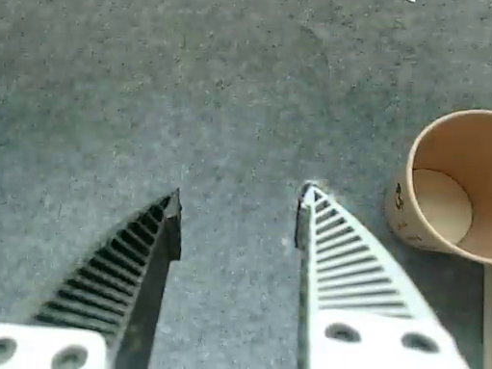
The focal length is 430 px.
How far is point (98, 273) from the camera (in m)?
0.097
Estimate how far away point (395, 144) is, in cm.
29.9
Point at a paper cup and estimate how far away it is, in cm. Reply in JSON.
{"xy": [450, 197], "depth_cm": 28.3}
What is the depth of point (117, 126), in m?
0.327
